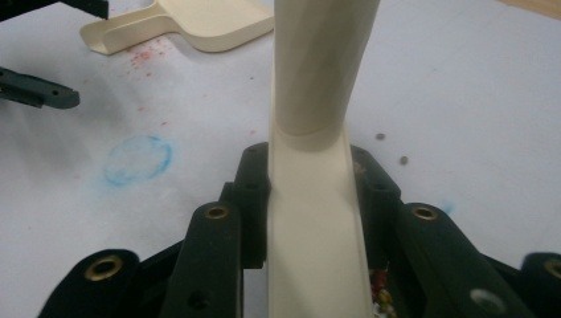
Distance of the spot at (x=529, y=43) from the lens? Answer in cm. 26.8cm
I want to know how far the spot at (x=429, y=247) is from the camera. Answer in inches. 2.4in
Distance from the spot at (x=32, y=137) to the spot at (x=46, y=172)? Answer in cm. 4.5cm
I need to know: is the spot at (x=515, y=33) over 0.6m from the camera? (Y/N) N
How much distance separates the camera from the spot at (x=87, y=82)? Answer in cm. 26.1cm
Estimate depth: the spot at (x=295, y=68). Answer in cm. 7.9cm
